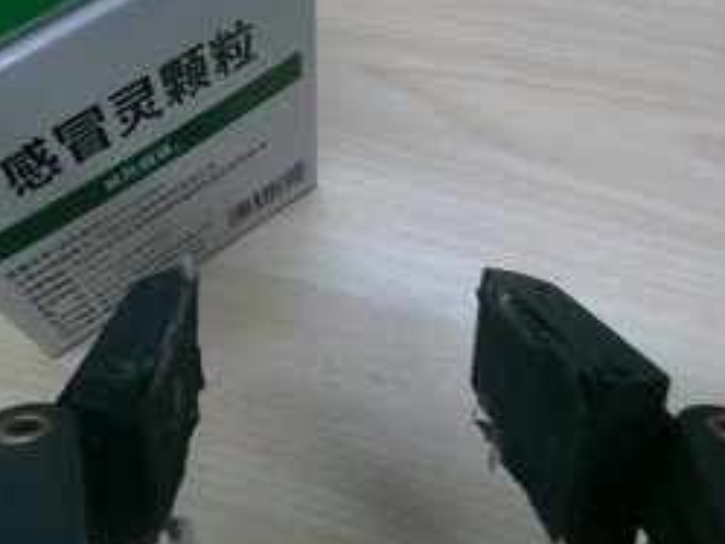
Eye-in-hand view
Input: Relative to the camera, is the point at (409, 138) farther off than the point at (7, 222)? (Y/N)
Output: Y
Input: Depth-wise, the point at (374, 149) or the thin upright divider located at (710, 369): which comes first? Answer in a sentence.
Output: I can't answer that: there isn't a thin upright divider in the photo.
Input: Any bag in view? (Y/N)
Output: N
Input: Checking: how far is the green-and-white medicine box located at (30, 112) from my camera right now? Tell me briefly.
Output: Somewhere near 3.3 in.
